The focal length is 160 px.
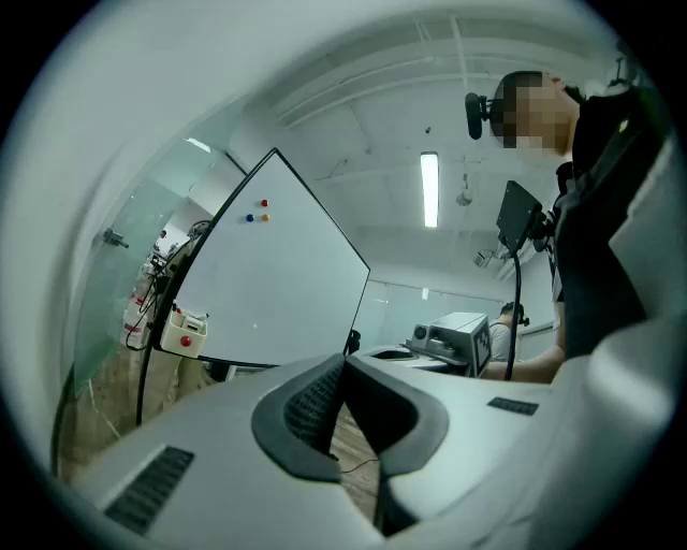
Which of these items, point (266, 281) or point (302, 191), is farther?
point (302, 191)

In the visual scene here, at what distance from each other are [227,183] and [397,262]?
14.055 feet

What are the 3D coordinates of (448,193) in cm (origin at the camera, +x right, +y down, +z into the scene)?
(181.0, -138.6, 235.4)

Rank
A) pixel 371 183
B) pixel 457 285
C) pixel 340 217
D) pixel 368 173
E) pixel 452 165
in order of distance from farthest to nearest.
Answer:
pixel 340 217, pixel 457 285, pixel 371 183, pixel 368 173, pixel 452 165

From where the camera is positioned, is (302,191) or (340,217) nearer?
(302,191)

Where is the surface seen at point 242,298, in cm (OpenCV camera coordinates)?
(-39.3, 9.4, 56.4)

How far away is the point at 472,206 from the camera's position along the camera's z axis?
2360 millimetres

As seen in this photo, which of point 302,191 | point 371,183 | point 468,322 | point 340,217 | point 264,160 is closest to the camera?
point 468,322

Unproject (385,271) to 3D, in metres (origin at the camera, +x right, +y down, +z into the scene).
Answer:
(1.010, -0.061, 3.789)

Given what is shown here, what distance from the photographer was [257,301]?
620mm

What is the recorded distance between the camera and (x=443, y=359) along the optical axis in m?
0.147

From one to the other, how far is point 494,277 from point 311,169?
14.538 feet

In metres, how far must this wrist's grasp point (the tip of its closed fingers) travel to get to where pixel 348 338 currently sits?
1.265

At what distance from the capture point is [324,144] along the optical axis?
2254 millimetres

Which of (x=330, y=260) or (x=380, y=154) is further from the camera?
(x=380, y=154)

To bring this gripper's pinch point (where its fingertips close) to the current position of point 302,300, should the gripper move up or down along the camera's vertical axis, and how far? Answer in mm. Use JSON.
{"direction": "down", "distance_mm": 86}

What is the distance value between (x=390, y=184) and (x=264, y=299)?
290.2cm

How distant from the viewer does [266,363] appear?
66.7cm

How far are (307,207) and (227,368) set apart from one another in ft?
5.790

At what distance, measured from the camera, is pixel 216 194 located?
2.700 meters

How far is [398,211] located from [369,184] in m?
0.862

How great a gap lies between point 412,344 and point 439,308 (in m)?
3.584

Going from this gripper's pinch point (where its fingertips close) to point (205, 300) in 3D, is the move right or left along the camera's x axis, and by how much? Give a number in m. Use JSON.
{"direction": "left", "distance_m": 0.478}

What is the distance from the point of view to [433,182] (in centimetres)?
159.2

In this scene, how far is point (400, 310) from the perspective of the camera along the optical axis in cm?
344.6

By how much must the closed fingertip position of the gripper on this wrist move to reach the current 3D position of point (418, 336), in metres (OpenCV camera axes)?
(0.091, 0.031, 0.087)

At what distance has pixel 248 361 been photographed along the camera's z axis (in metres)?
0.588
